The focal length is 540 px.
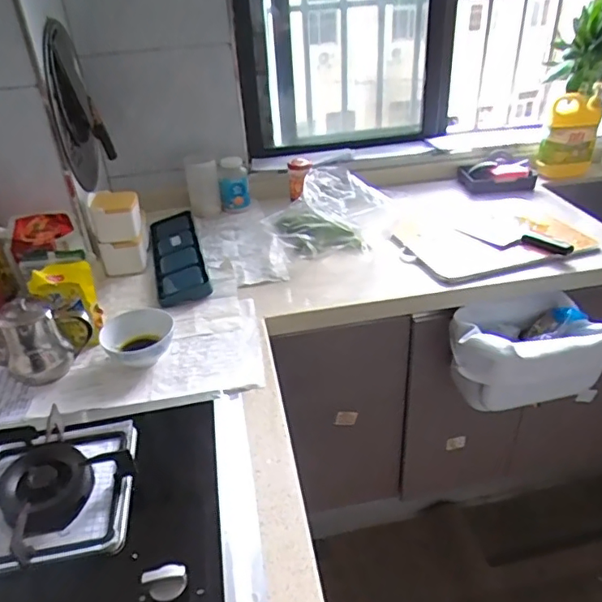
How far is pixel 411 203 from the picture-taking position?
51.97 inches

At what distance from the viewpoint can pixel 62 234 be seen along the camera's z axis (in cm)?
103.1

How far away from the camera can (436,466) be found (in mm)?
1472

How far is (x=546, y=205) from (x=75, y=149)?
112.5 cm

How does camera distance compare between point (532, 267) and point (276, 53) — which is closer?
point (532, 267)

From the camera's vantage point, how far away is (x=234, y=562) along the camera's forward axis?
2.067 feet

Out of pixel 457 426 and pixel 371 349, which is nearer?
pixel 371 349

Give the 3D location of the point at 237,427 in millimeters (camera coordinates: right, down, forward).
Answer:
(-95, 189, 804)

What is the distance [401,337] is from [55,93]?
85.7 centimetres

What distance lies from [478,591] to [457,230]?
928 millimetres

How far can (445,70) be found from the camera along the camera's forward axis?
1499mm

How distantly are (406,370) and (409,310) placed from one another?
0.20 m

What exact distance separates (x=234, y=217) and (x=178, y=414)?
69.5 centimetres

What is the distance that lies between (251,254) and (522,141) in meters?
0.92

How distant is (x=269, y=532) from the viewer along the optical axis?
2.187 ft

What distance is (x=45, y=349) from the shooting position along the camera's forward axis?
2.936ft

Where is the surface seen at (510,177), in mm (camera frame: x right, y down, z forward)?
(600, -354, 1548)

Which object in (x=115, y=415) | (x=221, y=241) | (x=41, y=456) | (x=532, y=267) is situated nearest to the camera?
(x=41, y=456)

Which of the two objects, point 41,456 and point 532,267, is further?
point 532,267

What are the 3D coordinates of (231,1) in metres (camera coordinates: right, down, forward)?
(-0.159, -0.685, 1.238)

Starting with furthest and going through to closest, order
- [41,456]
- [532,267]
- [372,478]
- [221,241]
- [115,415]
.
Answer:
[372,478], [221,241], [532,267], [115,415], [41,456]

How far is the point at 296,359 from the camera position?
1228mm

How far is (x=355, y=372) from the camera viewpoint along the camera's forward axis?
1.28m
